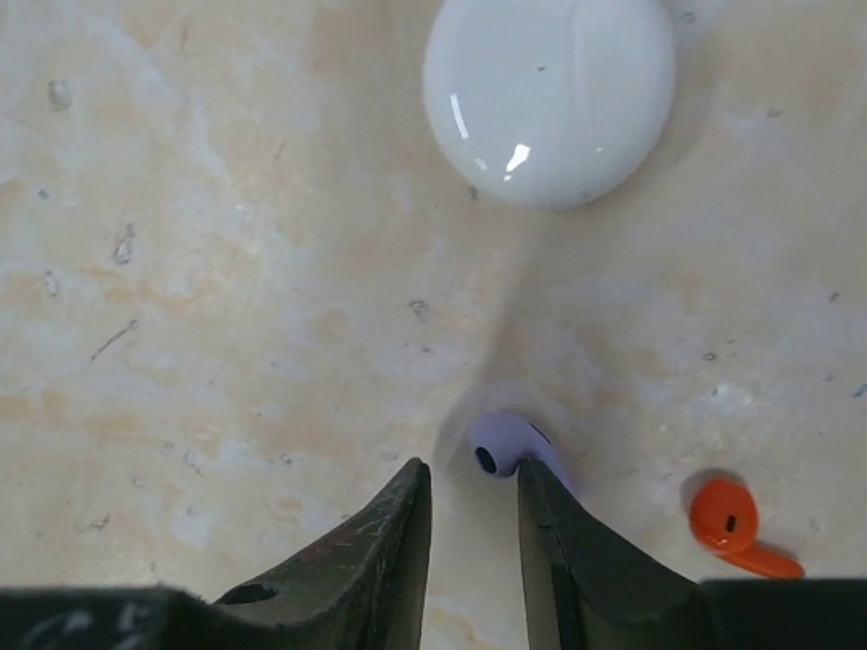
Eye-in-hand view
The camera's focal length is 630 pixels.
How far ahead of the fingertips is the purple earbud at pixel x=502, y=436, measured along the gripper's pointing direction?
Roughly 8 mm.
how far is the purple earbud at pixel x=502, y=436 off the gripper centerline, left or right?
Right: 6 mm.
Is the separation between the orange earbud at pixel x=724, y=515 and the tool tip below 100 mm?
Yep.
